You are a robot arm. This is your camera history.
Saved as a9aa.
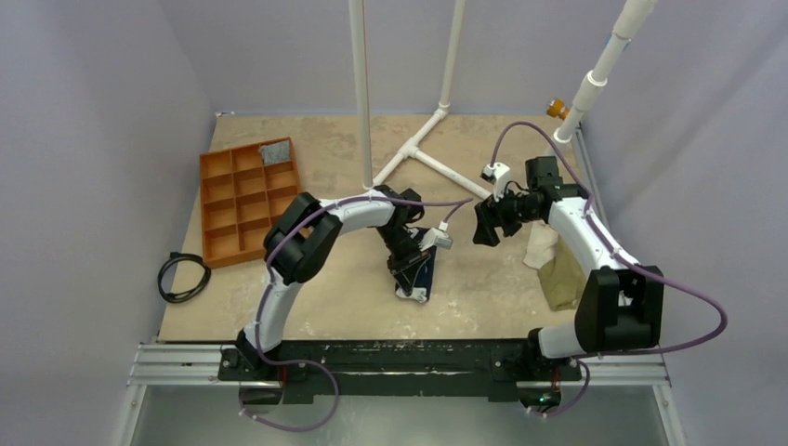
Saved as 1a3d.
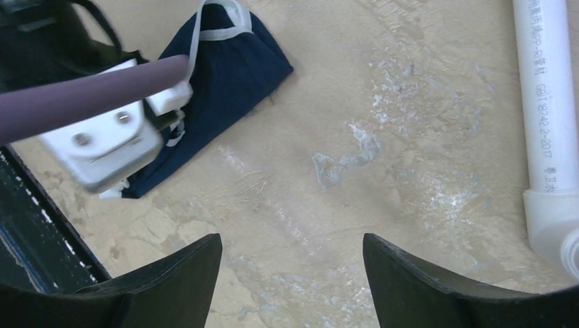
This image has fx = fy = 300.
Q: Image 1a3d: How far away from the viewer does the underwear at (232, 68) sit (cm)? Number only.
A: 24.2
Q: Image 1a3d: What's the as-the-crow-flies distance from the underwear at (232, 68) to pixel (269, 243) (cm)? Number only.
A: 15.3
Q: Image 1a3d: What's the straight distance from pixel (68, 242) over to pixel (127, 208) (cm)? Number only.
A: 9.6
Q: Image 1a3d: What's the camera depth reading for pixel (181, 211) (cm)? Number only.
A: 28.6
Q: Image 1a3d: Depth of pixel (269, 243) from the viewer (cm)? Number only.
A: 26.4
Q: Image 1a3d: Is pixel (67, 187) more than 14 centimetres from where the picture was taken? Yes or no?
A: Yes
